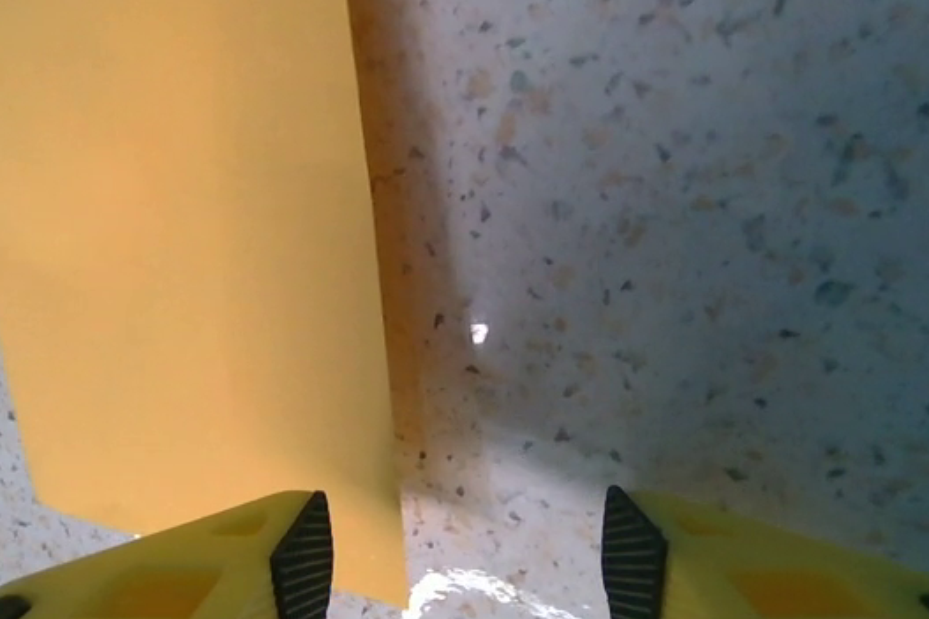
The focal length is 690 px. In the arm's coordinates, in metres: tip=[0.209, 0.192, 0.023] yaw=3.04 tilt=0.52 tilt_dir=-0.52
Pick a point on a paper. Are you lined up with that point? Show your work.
Paper: at (131, 0)
Going straight down, the gripper lands at: (516, 467)
Error right in the picture ≈ -0.064 m
Error up in the picture ≈ 0.072 m
Picture right, in the arm's axes = (cos(yaw), sin(yaw)) = (cos(3.04), sin(3.04)) = (-0.995, 0.101)
Picture up, in the arm's axes = (-sin(yaw), cos(yaw)) = (-0.101, -0.995)
Move = error right * picture right + error up * picture up = -0.064 * (-0.995, 0.101) + 0.072 * (-0.101, -0.995) = (0.056, -0.078) m
Target = tip + move = (0.209, 0.192) + (0.056, -0.078) = (0.265, 0.114) m
Distance to move = sqrt(0.056^2 + (-0.078)^2) = 0.096 m
Lined up (within 0.02 m)? 0.096 >= 0.02, so no
